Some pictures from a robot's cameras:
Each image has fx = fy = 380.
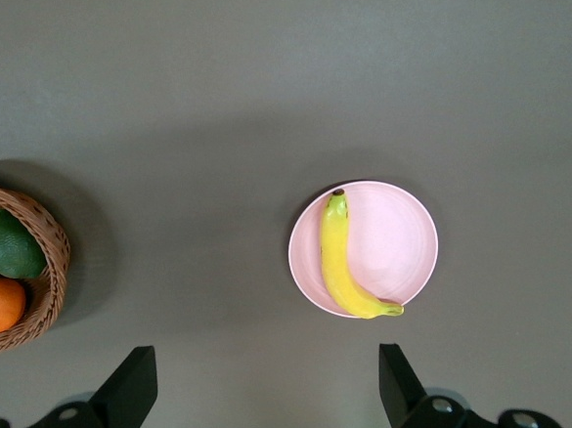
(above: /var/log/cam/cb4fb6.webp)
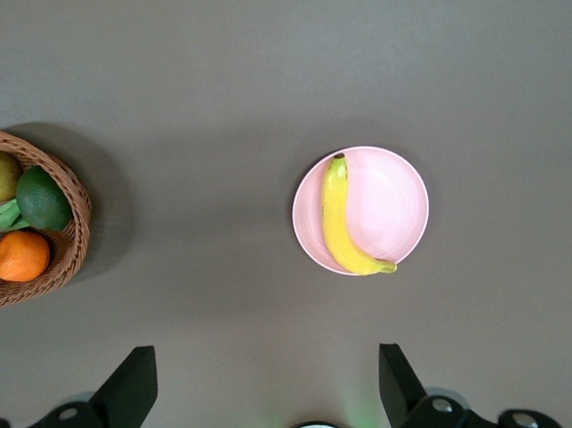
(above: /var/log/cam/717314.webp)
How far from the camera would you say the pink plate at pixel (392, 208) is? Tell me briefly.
56.5 cm.

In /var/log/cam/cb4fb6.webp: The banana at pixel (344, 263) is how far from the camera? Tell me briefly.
The depth is 50.2 cm.

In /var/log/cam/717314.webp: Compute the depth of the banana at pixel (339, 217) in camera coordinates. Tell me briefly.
I'd estimate 54.4 cm.

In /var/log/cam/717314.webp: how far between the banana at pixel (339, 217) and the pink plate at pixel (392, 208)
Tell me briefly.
It's about 8.6 cm.

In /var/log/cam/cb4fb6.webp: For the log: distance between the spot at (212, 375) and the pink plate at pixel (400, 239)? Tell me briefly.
approx 36.1 cm

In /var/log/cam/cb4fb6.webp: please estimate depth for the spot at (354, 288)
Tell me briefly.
That's 51.3 cm.

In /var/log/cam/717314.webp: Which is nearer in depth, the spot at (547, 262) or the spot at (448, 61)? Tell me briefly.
The spot at (448, 61) is closer.

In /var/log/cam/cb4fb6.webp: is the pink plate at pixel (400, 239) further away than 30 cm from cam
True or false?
true

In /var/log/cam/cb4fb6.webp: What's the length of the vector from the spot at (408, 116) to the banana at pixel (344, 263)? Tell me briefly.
They're about 20.4 cm apart.

